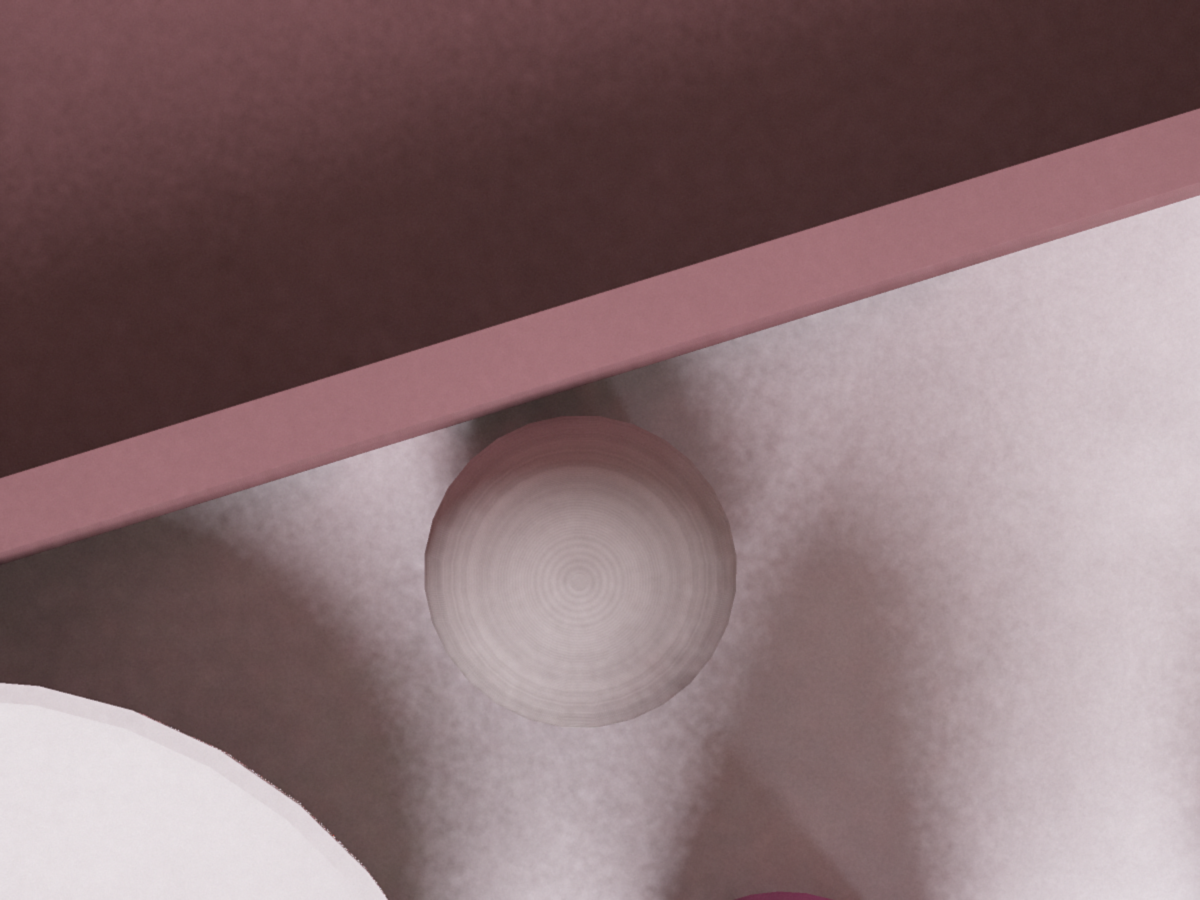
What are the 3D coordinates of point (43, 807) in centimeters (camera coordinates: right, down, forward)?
(-9.9, 6.3, 34.9)

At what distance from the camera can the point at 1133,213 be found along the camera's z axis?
13.62 inches

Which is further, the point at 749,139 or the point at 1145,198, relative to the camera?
the point at 749,139

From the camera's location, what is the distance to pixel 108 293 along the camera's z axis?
1.177 ft

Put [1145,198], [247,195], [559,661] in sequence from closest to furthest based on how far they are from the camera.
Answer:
[1145,198]
[559,661]
[247,195]

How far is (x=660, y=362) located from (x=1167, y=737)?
116 millimetres

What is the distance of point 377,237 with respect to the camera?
359 mm

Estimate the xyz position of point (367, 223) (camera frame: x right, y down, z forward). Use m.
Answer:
(-0.042, -0.041, 0.359)

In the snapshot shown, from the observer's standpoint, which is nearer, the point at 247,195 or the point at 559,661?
the point at 559,661

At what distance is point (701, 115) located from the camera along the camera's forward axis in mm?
359

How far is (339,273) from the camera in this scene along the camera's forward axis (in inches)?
14.13

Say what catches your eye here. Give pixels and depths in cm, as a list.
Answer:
- ball [580, 571]: 30.9 cm

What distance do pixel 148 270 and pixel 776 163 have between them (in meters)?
0.116

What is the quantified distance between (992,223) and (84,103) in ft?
0.558

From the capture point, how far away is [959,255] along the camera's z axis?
0.941 ft

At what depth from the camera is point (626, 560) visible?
0.310 metres

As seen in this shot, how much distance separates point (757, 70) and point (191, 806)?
0.165m

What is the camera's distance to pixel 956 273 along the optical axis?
36.2 centimetres
